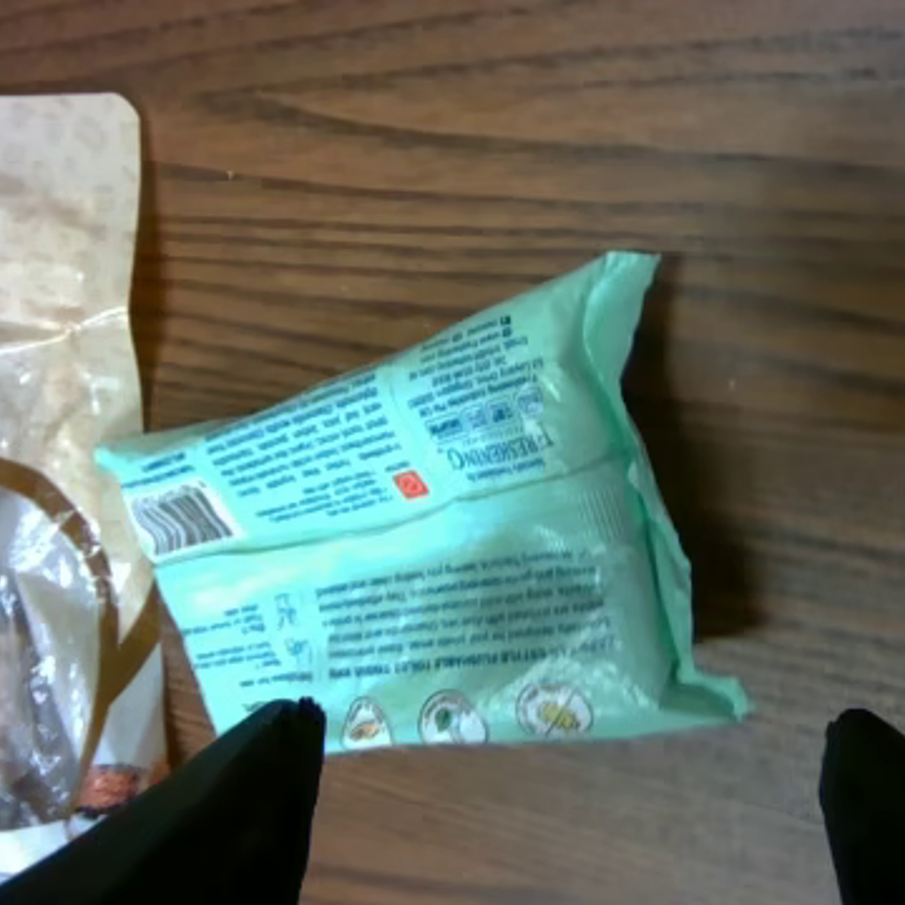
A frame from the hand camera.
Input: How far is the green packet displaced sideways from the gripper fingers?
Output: Left 29 mm
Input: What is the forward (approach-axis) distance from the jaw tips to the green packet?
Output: Roughly 51 mm
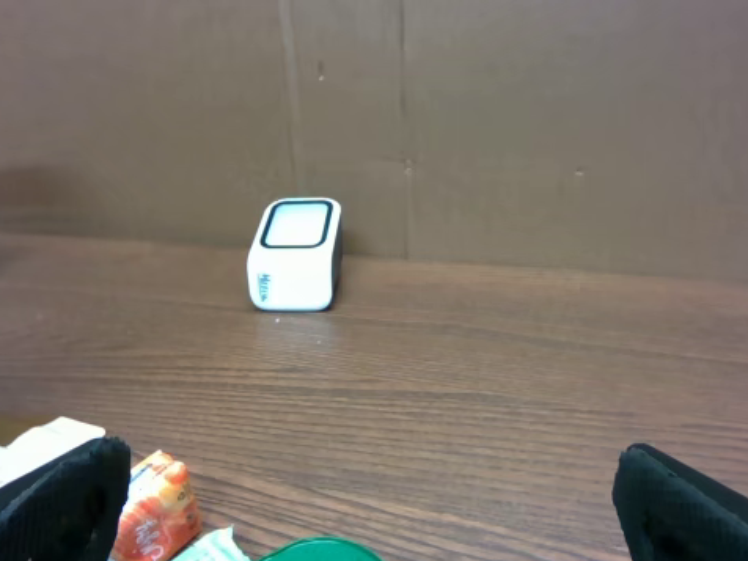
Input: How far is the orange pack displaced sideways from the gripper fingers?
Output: Left 115 mm
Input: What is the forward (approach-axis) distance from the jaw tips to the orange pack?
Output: Roughly 121 mm
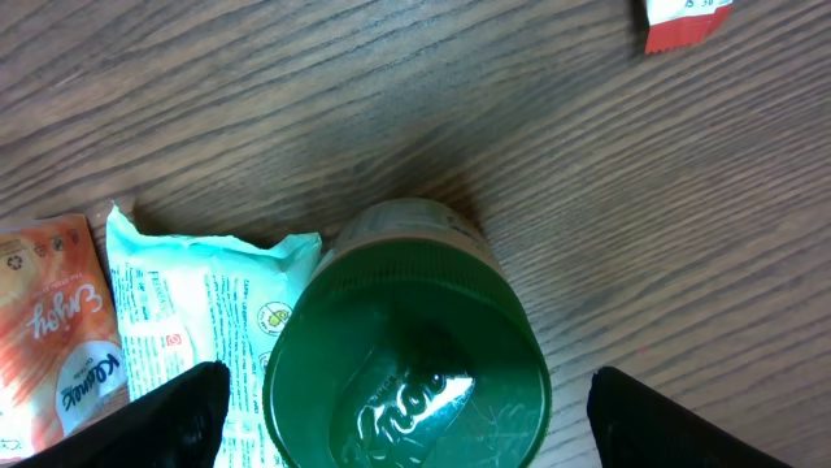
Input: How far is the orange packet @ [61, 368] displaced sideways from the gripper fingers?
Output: Left 127 mm
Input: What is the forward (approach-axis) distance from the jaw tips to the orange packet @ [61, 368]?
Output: Roughly 44 mm
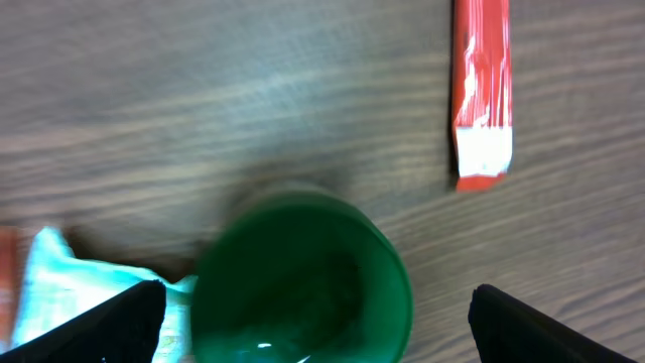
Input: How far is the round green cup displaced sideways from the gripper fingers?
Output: Left 4 mm
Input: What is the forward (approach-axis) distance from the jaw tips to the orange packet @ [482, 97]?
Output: Roughly 99 mm
